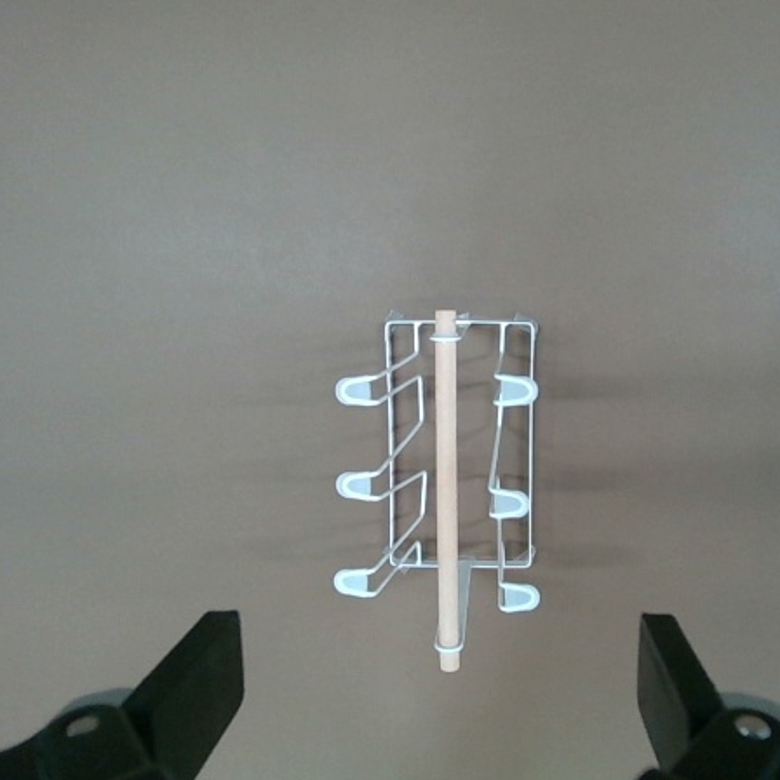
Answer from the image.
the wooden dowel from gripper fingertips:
291 mm
